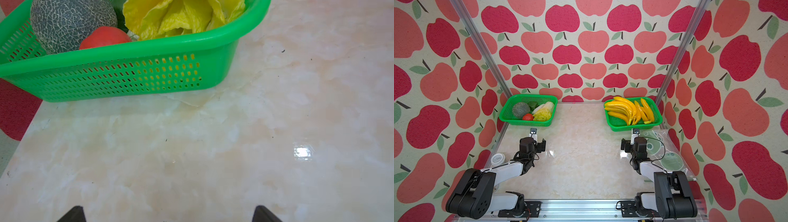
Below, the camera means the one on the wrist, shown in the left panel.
Depth of the vegetable basket at column 112, row 52 from the viewer in centimeters? Spell it out.
Answer: seventeen centimetres
What is the lateral distance, with direction, from the gripper tips to the vegetable basket at column 112, row 52 in centimeters? Spell it out.
Answer: left: six centimetres
Going by the picture from the wrist, should the gripper shift up or shift down to point at the vegetable basket at column 112, row 52?
Answer: up
